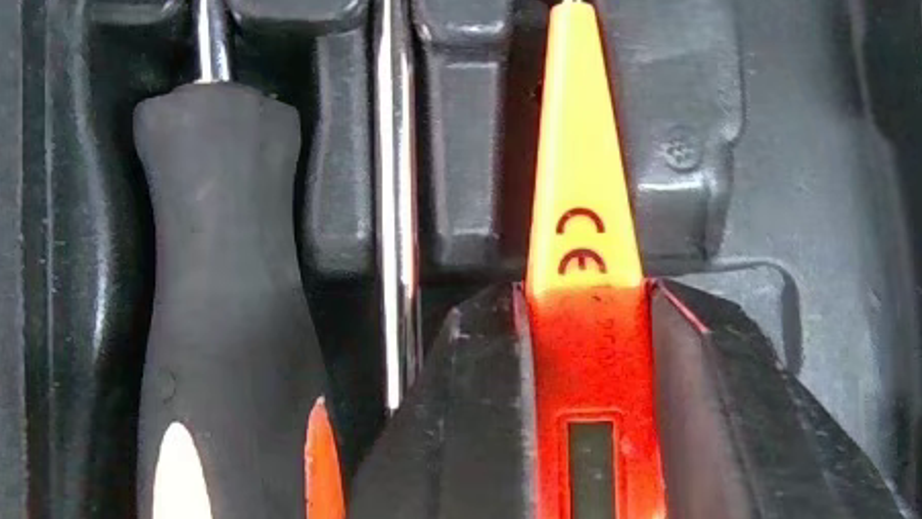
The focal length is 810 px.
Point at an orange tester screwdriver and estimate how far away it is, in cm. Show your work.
Position in the image: (581, 182)
Endpoints: (526, 303), (649, 302)
Apparent size = √((649 − 526)² + (303 − 302)²) = 123 px
Physical size ≈ 1.4 cm
Depth = focal length × physical size / apparent size = 810 × 1.4 / 123 = 9.2 cm
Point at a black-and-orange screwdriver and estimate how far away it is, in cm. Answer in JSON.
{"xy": [227, 450], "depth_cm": 8.8}
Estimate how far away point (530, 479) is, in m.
0.063
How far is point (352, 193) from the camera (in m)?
0.099
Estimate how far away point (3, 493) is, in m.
0.082
